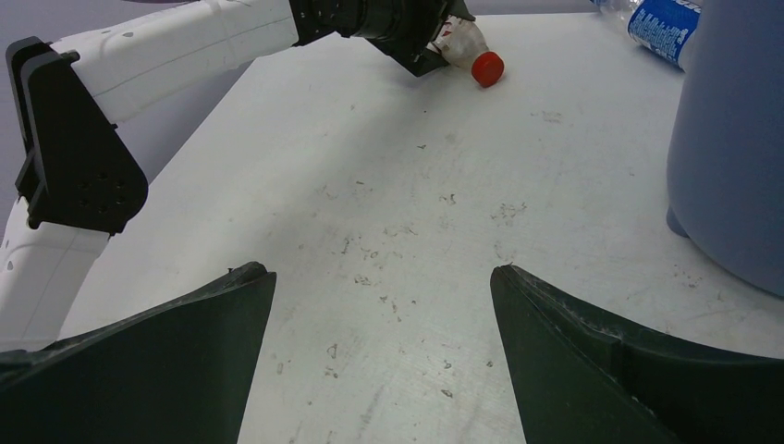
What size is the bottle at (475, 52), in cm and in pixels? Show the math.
Real size ≈ 9.9 cm
Opposite edges: (441, 28), (503, 72)
Size in the image = √((503 - 441)² + (72 - 28)²) = 76 px
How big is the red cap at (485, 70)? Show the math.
Real size ≈ 4.1 cm
Opposite edges: (476, 80), (499, 57)
Size in the image = √((499 - 476)² + (80 - 57)²) = 33 px
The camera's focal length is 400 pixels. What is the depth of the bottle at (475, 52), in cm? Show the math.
Distance = focal length × real size / size in the image = 400 × 9.9 / 76 = 52.1 cm
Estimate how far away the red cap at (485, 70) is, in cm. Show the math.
Distance = focal length × real size / size in the image = 400 × 4.1 / 33 = 49.7 cm
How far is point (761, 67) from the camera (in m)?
0.190
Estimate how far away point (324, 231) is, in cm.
49.1
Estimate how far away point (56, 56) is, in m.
0.268
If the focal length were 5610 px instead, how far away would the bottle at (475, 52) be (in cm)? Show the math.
Distance = focal length × real size / size in the image = 5610 × 9.9 / 76 = 730.8 cm
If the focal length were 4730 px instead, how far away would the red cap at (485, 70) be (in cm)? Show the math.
Distance = focal length × real size / size in the image = 4730 × 4.1 / 33 = 587.7 cm
